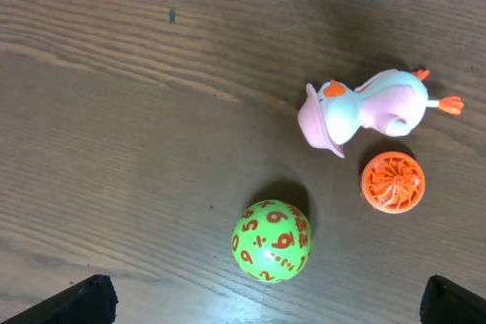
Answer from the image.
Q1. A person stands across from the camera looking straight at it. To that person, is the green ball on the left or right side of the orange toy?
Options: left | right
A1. right

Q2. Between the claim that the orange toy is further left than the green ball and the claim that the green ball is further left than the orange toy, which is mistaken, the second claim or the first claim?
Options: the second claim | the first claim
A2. the first claim

